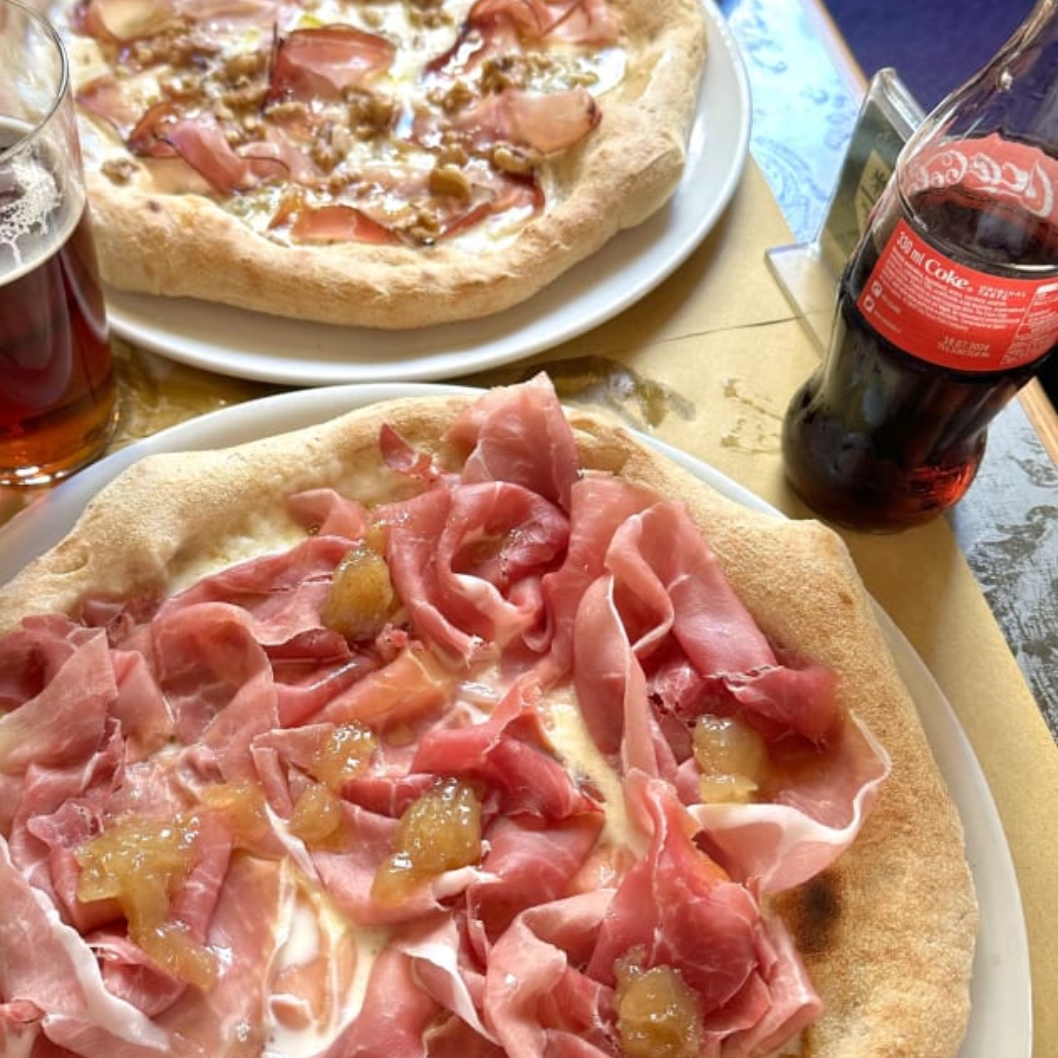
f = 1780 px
[request] I need to know which is nearer the camera, the large white plate at 517,324 or pixel 396,547.
[reply] pixel 396,547
[request] Figure out the depth difference between pixel 1020,446 and the closer pixel 572,897
[meters] Just the number.
[reply] 0.122
[request] Can you tell how far the pizza with ham and sausage at 356,84 is from the camera? [meters] Just the number.
[reply] 0.712
[request] dist the large white plate at 517,324 to the pizza with ham and sausage at 356,84? [meters] Just the number.
[reply] 0.153
[request] What depth would a depth sensor at the camera report for pixel 399,738? [meters] Just the number.
[reply] 0.513
[request] Q: distance between pixel 572,897 and pixel 1020,446? [meters] Just the number.
[reply] 0.239
